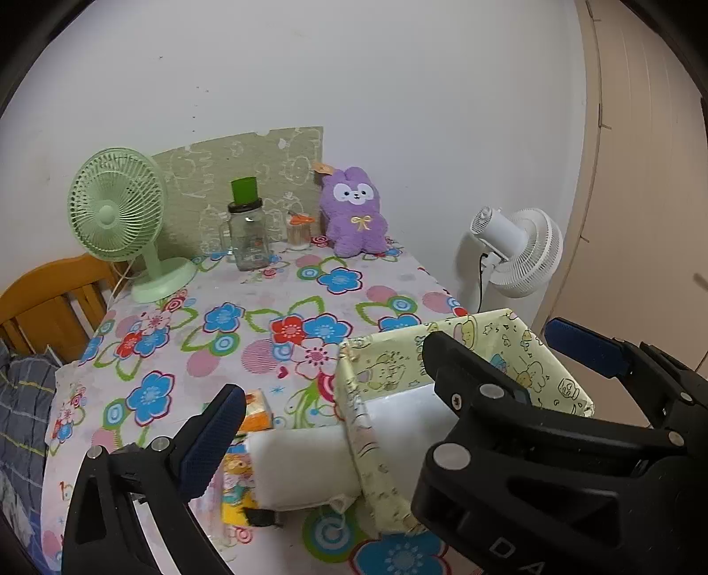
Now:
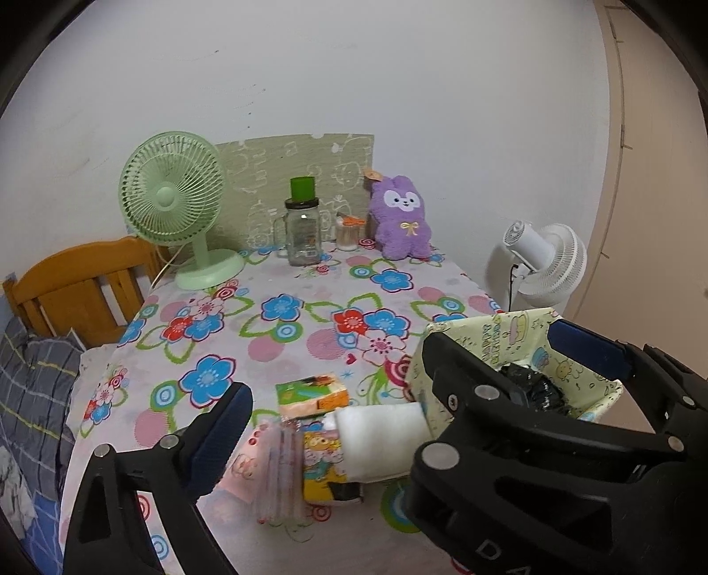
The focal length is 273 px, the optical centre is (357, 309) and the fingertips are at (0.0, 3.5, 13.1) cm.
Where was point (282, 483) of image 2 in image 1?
[203, 504]
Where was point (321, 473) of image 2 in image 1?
[237, 497]
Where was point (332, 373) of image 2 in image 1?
[258, 390]
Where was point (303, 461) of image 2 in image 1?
[222, 484]
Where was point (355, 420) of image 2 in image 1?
[267, 445]
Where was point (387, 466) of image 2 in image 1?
[301, 495]
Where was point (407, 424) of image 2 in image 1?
[326, 449]
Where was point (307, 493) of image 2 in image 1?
[225, 516]
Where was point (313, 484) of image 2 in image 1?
[229, 508]
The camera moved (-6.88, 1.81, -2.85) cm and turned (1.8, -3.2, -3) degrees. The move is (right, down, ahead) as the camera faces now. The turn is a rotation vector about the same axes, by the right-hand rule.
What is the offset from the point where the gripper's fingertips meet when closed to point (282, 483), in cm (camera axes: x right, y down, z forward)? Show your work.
In image 1: (203, 504)
Lens distortion: too large to triangulate
Estimated depth ≈ 19.6 cm
Right of the camera ≈ -6.5 cm
Down from the camera ≈ 15.2 cm
Offset = (right, down, depth) - fingertips = (-6.5, 15.2, 19.6) - (0.0, 3.5, 13.1) = (-6.5, 11.7, 6.5) cm
Between the fingers? no
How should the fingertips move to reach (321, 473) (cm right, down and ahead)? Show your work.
In image 1: (237, 497)
Lens distortion: too large to triangulate
Estimated depth ≈ 20.1 cm
Right of the camera ≈ -3.0 cm
Down from the camera ≈ 14.0 cm
Offset = (right, down, depth) - fingertips = (-3.0, 14.0, 20.1) - (0.0, 3.5, 13.1) = (-3.0, 10.5, 7.0) cm
Between the fingers? no
